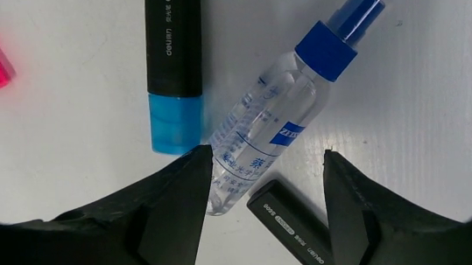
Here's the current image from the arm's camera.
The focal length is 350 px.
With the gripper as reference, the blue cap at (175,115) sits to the left.
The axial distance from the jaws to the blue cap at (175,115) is 2.5 cm.
